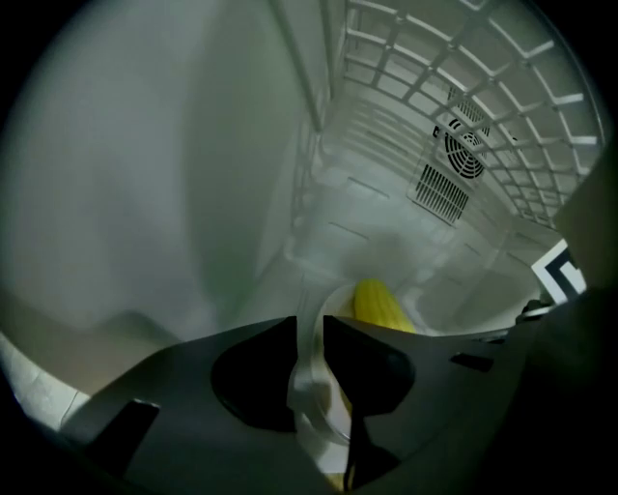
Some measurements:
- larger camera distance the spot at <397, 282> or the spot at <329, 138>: The spot at <397, 282>.
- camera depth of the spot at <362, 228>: 0.183 m.
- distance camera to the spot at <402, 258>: 0.189 m.
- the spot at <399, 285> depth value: 0.204 m.
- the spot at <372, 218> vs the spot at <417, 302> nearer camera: The spot at <372, 218>.
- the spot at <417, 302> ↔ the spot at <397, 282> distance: 0.060 m.
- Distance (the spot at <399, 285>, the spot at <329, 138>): 0.227 m.
